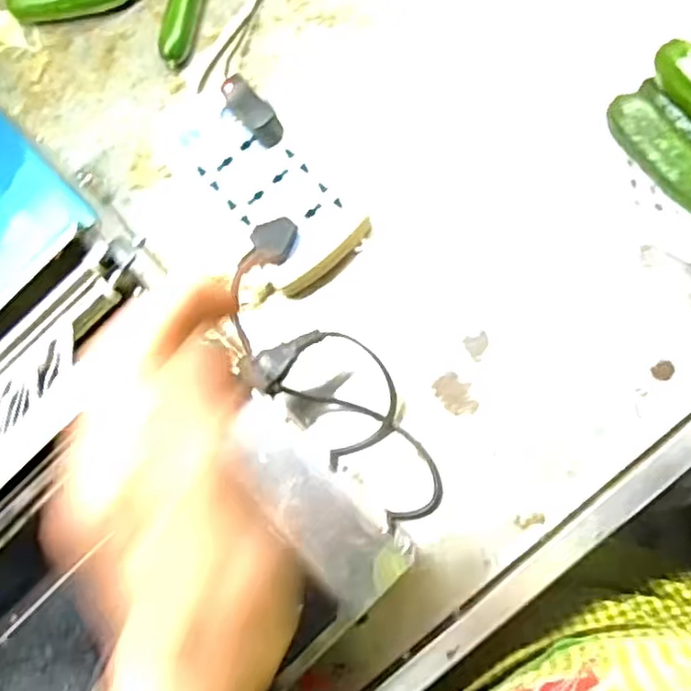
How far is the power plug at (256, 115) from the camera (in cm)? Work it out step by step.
Opposite edges: (224, 79), (280, 141)
True span ≈ 6.6 cm
Span in pixels = sqrt((280 - 224)^2 + (141 - 79)^2) = 84 px
Focal length ≈ 650 px
Depth = focal length * true span / span in pixels = 650 * 6.6 / 84 = 51.1 cm
